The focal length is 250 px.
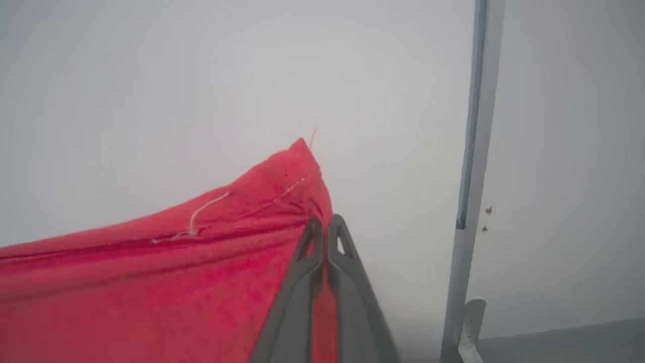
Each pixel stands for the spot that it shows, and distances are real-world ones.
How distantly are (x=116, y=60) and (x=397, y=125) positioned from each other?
397 millimetres

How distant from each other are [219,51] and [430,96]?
29.3 centimetres

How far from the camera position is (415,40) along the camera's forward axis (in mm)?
324

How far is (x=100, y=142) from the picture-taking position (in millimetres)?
363

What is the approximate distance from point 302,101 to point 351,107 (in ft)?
0.229

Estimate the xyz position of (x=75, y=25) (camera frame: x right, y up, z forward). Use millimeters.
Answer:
(-330, 207, 312)

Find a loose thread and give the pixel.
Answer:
(206, 206)

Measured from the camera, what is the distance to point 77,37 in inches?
12.42

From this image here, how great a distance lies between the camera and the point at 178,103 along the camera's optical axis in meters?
0.347

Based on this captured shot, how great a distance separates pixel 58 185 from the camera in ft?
1.244

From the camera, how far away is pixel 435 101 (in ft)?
1.153

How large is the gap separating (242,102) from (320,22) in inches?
5.81

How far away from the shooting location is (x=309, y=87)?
34.2 centimetres

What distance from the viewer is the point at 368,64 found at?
333mm

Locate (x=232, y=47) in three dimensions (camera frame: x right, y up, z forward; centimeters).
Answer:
(-11.8, 17.6, 32.6)
